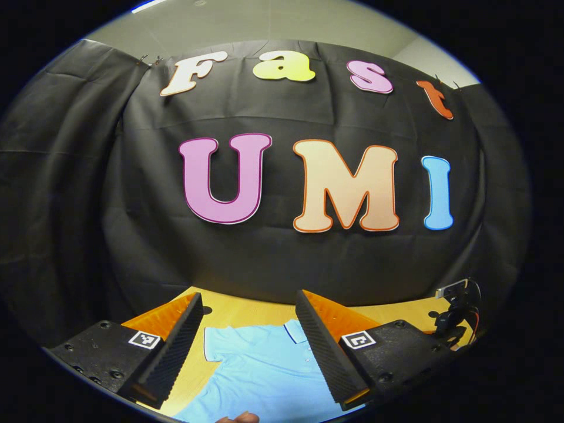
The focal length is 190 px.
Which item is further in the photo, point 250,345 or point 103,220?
point 103,220

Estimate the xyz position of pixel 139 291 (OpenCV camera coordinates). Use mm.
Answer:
(-590, 396, 557)

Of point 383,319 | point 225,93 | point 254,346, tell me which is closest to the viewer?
point 254,346

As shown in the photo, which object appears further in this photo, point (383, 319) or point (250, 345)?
point (383, 319)

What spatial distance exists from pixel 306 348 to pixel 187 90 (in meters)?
1.054

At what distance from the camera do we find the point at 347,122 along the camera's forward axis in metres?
0.504

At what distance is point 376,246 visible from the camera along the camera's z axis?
503 mm

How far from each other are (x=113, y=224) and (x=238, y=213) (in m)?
0.552

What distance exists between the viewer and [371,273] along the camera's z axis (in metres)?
0.521

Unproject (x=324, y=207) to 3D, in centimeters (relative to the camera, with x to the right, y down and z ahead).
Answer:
(11.6, -1.2, 50.6)

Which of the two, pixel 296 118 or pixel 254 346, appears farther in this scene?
pixel 296 118

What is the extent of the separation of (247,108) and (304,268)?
0.598 meters

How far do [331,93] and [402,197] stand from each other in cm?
44.7

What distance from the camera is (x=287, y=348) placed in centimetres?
35.4

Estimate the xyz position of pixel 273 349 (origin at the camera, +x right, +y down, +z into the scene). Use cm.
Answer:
(-0.2, 38.7, 34.7)

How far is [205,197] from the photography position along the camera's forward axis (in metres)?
0.547

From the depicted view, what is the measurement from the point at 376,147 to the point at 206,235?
62.7cm

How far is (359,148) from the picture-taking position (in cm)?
49.5

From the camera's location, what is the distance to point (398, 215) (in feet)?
1.590

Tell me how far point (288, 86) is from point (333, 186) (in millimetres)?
426

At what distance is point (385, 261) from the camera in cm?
51.1

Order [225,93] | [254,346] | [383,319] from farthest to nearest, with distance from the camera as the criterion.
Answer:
1. [225,93]
2. [383,319]
3. [254,346]

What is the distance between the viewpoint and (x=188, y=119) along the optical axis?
1.729ft
